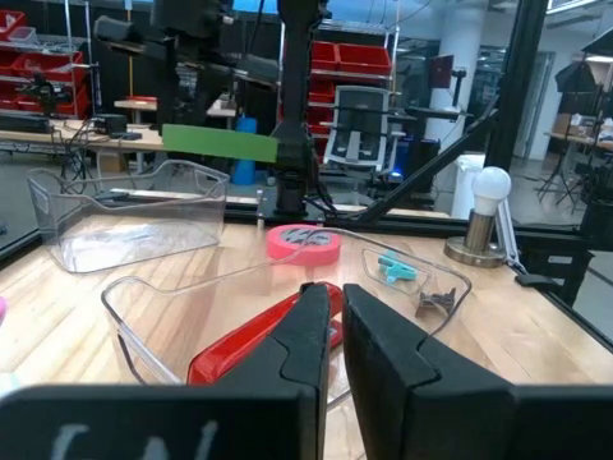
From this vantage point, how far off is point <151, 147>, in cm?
Roughly 188.8 centimeters
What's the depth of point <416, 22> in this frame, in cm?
Roughly 404.9 centimeters
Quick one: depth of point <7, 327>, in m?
Roughly 0.402 meters
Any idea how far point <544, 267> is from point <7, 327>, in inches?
Roughly 33.3 inches
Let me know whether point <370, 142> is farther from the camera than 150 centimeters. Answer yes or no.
Yes
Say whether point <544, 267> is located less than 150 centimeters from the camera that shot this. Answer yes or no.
Yes
